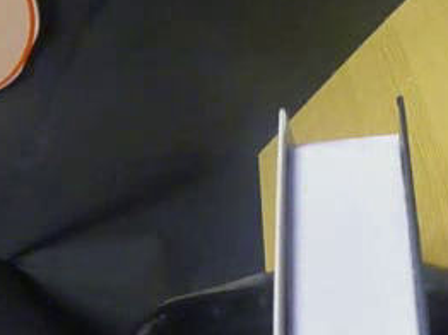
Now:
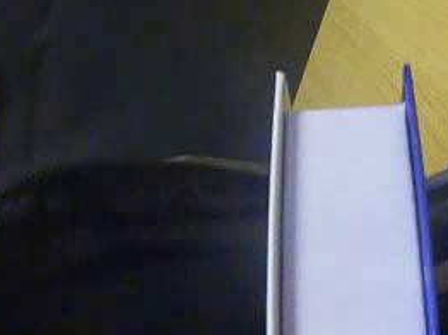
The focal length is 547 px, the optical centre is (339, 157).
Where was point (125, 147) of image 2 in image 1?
[149, 88]
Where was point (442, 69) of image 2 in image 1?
out of view
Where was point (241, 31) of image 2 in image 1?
[287, 20]
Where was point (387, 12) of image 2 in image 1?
[422, 71]
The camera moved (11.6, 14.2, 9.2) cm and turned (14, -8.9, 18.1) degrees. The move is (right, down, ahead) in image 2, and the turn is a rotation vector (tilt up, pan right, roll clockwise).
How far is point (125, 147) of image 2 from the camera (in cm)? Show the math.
In image 1: (149, 88)
Lens distortion: too large to triangulate
Estimated depth ~ 60.5 cm
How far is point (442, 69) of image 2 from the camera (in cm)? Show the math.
In image 1: out of view, so can't triangulate
Estimated depth ~ 37.5 cm
